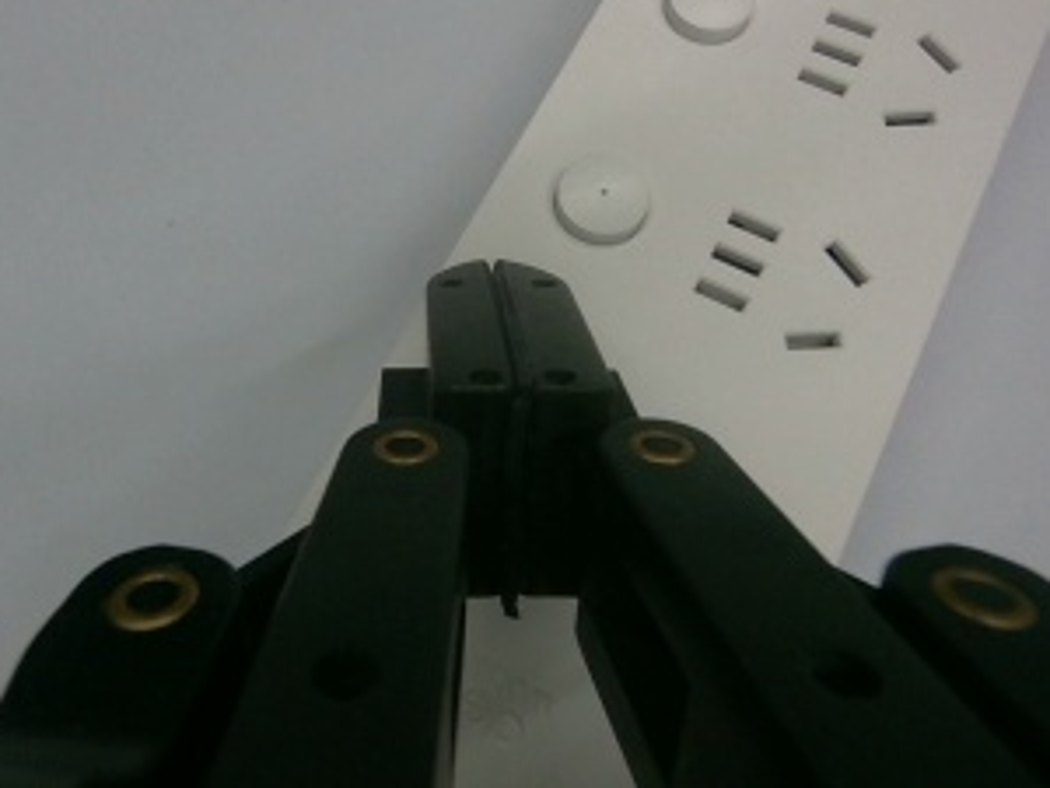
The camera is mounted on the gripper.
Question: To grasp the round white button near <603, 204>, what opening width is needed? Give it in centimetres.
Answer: about 1.5 centimetres

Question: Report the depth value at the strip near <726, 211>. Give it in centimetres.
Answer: about 11.9 centimetres

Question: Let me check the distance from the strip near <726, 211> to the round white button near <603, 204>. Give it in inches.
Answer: about 0.8 inches

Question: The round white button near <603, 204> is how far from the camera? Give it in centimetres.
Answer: about 12.0 centimetres

